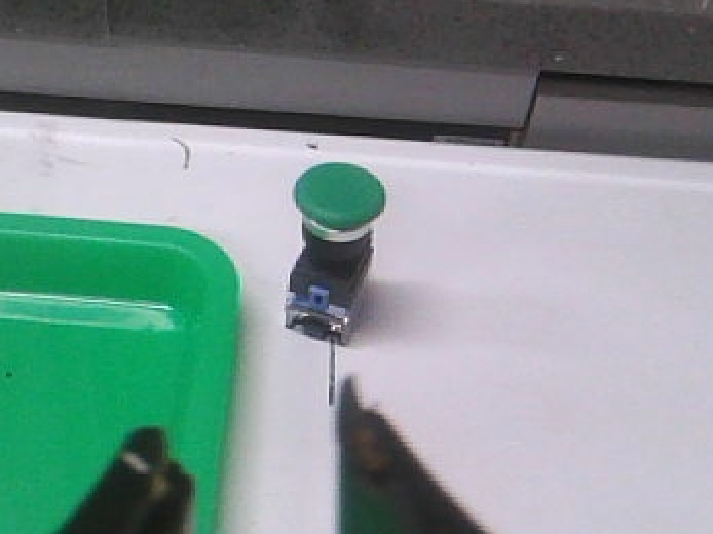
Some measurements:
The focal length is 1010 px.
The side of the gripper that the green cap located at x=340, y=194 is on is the right.
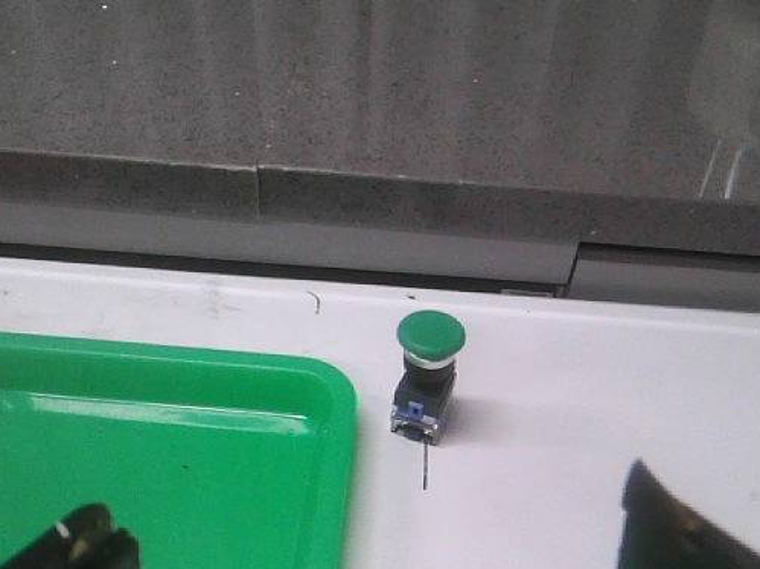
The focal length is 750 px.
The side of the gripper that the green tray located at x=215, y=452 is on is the left.
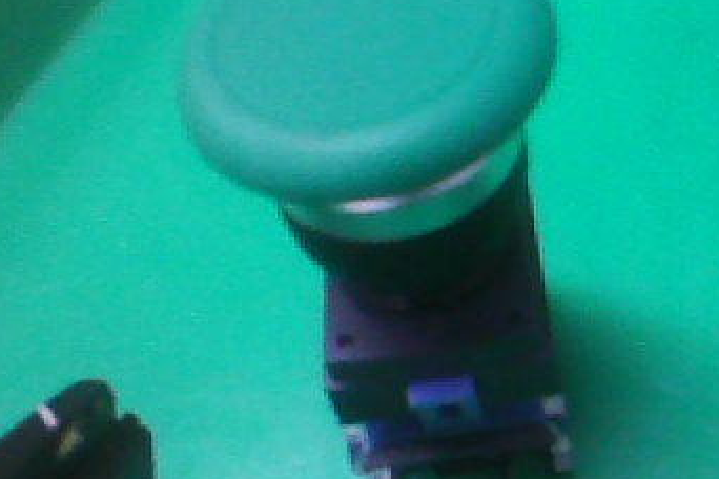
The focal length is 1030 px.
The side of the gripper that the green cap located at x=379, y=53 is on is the left.
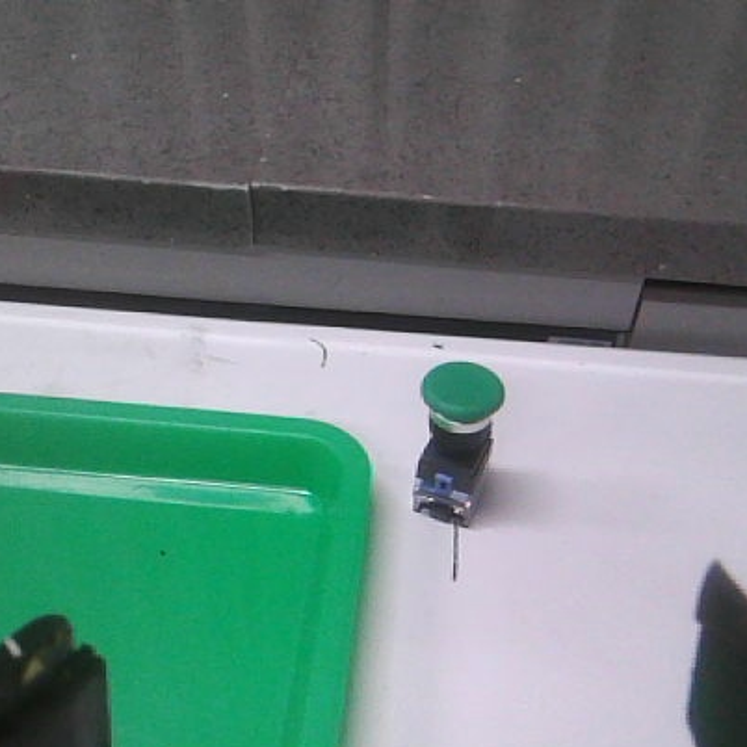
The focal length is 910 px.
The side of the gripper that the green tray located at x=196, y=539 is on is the left.
